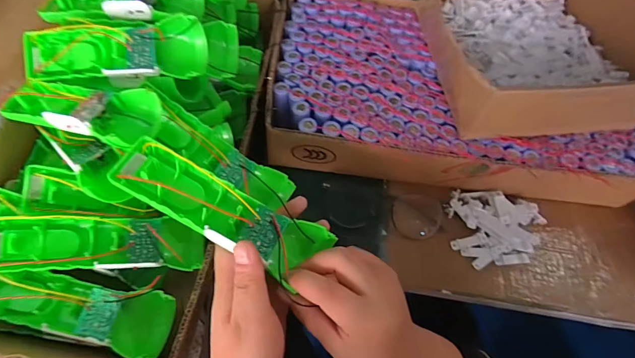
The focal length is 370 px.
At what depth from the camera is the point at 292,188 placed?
0.32 metres

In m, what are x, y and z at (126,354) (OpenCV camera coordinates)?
(-0.146, 0.133, 0.269)

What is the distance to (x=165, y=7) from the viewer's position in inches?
14.56

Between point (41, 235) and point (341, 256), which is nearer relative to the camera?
point (341, 256)

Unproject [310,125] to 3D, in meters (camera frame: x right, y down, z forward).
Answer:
(-0.008, -0.053, 0.367)

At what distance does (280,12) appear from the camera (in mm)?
427

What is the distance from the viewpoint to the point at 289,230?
0.27 metres

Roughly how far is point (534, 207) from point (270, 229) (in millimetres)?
312

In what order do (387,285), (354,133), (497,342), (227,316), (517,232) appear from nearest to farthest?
(227,316) < (387,285) < (354,133) < (517,232) < (497,342)

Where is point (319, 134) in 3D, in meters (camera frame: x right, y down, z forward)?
(0.002, -0.043, 0.357)

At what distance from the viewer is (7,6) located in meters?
0.49

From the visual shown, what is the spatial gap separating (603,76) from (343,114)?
274 mm

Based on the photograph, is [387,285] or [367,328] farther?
[387,285]

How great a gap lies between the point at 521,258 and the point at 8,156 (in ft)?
1.69

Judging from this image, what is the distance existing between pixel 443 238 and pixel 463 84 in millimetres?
159

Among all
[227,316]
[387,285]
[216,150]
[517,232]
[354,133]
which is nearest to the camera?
[227,316]

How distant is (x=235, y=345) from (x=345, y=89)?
0.27 meters

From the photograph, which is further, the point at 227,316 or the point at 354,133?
the point at 354,133

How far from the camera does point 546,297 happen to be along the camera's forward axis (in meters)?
0.38

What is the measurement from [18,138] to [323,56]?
0.32 m

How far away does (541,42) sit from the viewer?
1.376 ft

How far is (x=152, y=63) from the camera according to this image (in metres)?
0.31

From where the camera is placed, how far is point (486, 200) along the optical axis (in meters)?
0.42
